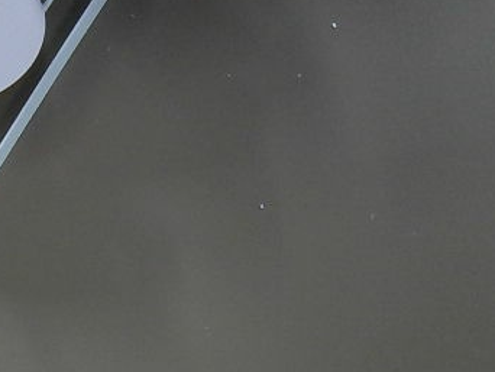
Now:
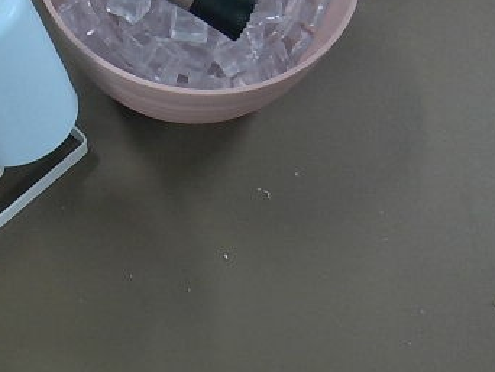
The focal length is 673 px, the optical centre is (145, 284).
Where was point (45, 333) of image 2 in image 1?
[148, 162]
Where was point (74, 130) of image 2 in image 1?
out of view
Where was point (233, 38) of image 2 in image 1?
out of view
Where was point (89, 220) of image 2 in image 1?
[165, 23]
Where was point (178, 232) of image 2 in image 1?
[272, 10]
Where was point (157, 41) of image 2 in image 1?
out of view
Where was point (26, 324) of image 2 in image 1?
[126, 157]
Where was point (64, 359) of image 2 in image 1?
[176, 185]
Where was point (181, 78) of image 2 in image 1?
out of view
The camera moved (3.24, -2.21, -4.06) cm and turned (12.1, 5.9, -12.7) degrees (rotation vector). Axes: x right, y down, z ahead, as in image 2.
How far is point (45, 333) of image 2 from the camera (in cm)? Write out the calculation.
In image 1: (148, 162)
Lens distortion: small
With the camera's turn undone = (148, 162) rotated by (-12.1, -5.9, 12.7) degrees = (90, 300)
Shift in x = 90 - 45 = 45 px
Pixels from centre = 90 - 145 = -55 px
Depth = (focal length * move right - pixels from centre * move ahead) / shift = (673 * 3.24 - (-55) * (-4.06)) / 45 = (2180.52 - 223.3) / 45 = 1957.22 / 45 = 43.5 cm
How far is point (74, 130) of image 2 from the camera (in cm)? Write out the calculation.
In image 1: out of view, so can't triangulate
Depth ~ 46.4 cm
